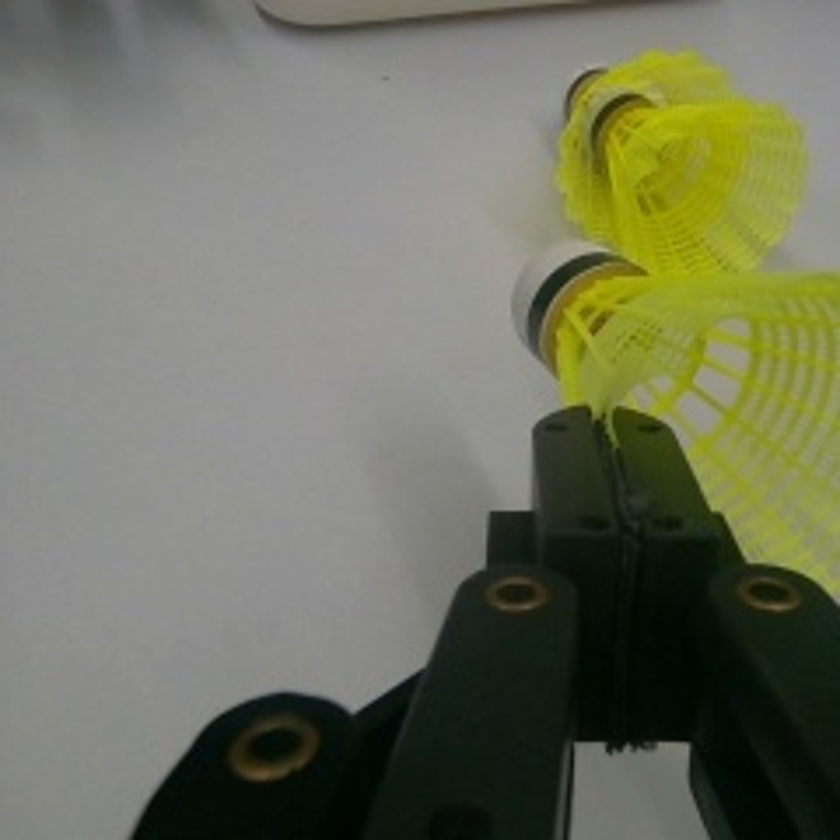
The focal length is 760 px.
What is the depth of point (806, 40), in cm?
36.6
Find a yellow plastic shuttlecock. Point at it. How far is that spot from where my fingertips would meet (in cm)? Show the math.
Where the fingertips would meet: pixel (591, 464), depth ≈ 11.2 cm
Yellow plastic shuttlecock: pixel (684, 159), depth ≈ 25.7 cm
Ahead = object depth - fingertip depth = 25.7 - 11.2 = 14.5 cm
Right of the fingertips ≈ 4.3 cm
Down from the fingertips ≈ -9.5 cm
Total distance = sqrt(ahead^2 + right^2 + down^2) = sqrt(14.5^2 + 4.3^2 + (-9.5)^2) = 17.9 cm
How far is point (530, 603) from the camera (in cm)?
7.3
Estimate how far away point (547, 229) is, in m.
0.265
